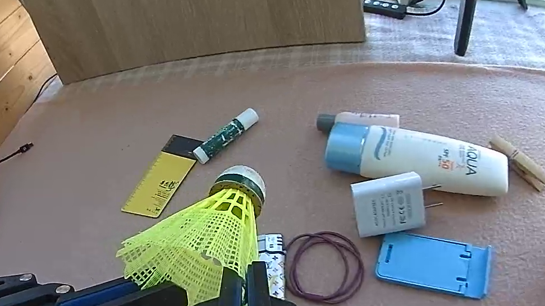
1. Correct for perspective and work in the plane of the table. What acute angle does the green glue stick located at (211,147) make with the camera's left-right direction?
Roughly 41°
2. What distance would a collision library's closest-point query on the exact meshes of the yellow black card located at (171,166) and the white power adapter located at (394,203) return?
Roughly 16.6 cm
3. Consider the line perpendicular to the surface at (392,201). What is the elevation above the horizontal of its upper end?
Roughly 44°
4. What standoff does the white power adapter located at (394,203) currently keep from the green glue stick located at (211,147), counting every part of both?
Roughly 14.0 cm
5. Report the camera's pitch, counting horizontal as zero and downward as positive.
Roughly 46°
